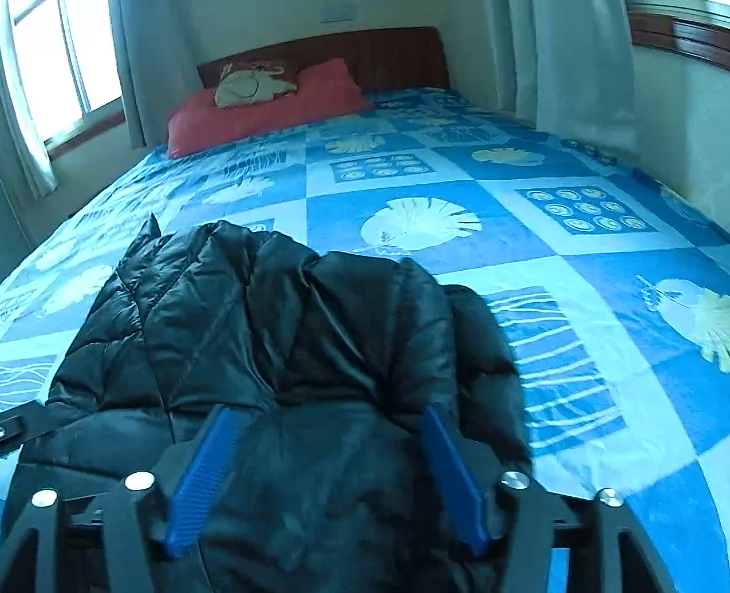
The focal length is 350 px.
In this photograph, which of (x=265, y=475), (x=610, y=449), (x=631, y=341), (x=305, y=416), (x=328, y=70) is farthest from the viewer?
(x=328, y=70)

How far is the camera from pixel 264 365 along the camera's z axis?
145 mm

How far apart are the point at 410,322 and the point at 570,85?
59.1cm

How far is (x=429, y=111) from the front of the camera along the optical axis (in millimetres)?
1071

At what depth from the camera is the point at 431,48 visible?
1.37 metres

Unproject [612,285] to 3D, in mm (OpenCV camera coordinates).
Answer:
(228, -15, 263)

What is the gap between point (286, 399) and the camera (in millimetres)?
140

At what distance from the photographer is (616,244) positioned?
314 millimetres

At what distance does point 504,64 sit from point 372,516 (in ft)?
3.15

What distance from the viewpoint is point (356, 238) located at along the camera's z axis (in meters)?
0.38

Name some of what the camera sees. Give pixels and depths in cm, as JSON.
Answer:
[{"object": "black puffer jacket", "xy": [284, 343], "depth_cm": 14.9}, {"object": "red pillow", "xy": [267, 107], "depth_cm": 116.2}, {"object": "pale cushion", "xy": [248, 85], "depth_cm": 115.1}, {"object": "bed", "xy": [586, 251], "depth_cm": 30.9}, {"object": "headboard", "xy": [375, 50], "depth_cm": 135.9}]

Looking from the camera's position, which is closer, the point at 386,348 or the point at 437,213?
the point at 386,348

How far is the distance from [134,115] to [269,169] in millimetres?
1305

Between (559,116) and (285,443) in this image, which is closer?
(285,443)

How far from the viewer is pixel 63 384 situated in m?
0.14

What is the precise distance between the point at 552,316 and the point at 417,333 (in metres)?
0.16

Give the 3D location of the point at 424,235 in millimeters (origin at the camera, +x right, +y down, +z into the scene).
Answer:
(64, -65, 366)

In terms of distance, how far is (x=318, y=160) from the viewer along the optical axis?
0.66 meters
